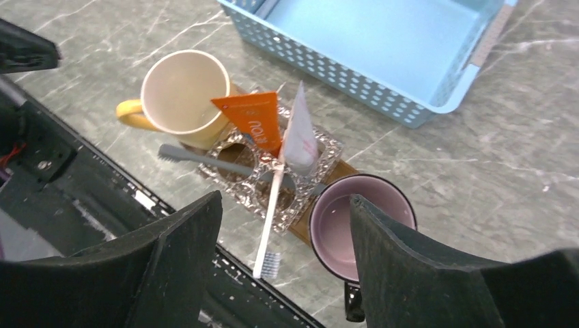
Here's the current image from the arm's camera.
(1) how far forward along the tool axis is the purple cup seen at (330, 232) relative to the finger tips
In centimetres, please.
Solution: 6.7 centimetres from the fingertips.
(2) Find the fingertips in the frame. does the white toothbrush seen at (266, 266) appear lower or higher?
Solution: In the frame, the white toothbrush seen at (266, 266) appears lower than the fingertips.
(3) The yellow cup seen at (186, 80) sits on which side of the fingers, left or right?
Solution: That's left.
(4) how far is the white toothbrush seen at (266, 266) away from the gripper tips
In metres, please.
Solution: My estimate: 0.084 metres.
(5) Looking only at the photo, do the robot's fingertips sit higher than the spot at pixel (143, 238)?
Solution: Yes.
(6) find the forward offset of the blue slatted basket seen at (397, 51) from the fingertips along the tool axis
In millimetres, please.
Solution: Roughly 283 millimetres ahead of the tips.
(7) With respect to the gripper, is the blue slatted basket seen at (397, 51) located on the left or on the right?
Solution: Going by the photo, right.
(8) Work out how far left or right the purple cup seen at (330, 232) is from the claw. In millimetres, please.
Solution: Approximately 44 millimetres to the right.
